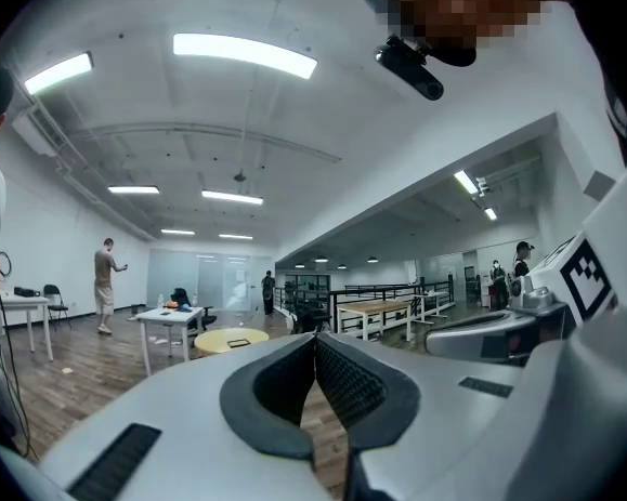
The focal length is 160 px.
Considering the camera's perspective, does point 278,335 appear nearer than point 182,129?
No

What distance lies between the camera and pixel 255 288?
19.363ft

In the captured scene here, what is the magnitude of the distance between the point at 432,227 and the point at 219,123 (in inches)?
291.54

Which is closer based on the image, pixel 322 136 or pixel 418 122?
pixel 418 122

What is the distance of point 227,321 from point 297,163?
15.058ft

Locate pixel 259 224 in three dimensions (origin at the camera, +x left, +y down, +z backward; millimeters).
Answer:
(2176, -1053, -6361)

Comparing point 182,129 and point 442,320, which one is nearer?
point 182,129

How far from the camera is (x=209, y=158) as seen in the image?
2.870 m

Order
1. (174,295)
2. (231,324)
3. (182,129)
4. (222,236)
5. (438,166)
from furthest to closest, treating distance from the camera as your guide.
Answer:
(222,236) > (231,324) > (174,295) > (182,129) > (438,166)

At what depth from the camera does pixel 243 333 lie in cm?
134.3

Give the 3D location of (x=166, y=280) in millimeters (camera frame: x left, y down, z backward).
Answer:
(5458, 1096, -4799)

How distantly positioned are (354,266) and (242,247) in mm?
4554

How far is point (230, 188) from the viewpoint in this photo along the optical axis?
4.082 meters

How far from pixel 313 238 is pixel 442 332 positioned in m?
3.601

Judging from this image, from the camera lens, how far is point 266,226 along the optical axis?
6.449 m

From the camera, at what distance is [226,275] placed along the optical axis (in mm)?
5689

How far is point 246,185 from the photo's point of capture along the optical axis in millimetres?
4002

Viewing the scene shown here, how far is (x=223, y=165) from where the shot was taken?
10.275ft

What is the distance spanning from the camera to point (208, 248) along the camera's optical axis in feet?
18.325

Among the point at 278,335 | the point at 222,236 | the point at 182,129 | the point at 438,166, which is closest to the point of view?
the point at 438,166

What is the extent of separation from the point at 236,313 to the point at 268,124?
579.6cm

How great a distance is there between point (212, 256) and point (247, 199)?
372.7 centimetres

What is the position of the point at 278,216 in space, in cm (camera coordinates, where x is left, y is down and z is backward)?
(133.5, -130.1, -617.0)
